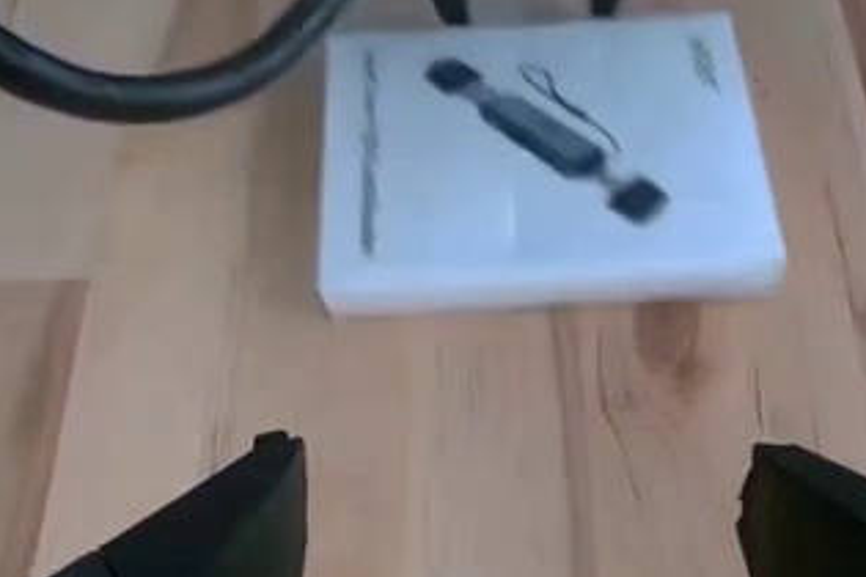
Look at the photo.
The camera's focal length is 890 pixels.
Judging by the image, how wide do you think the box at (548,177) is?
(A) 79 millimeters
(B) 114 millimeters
(B) 114 millimeters
